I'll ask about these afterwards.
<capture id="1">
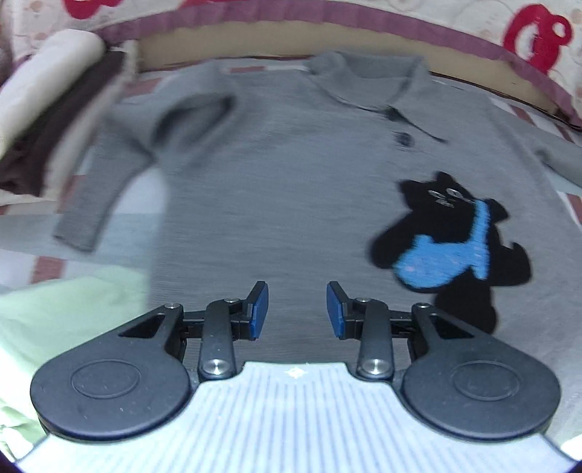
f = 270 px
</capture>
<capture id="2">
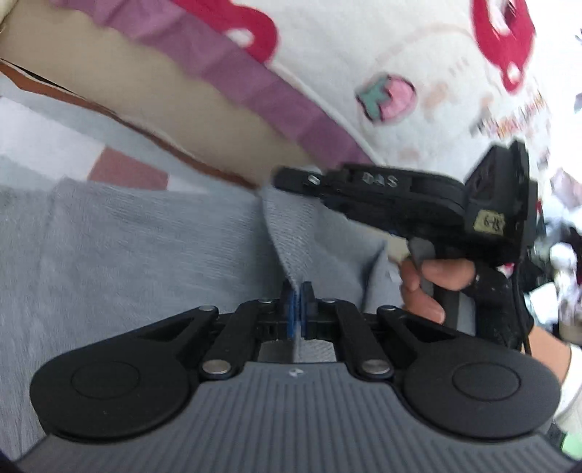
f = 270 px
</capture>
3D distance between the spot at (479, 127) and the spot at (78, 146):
48.0 centimetres.
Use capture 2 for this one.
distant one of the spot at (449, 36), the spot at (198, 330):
The spot at (449, 36).
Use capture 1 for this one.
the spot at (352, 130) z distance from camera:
31.7 centimetres.
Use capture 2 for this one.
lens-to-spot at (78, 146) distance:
13.4 centimetres.
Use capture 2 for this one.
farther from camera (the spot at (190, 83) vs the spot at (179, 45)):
The spot at (190, 83).
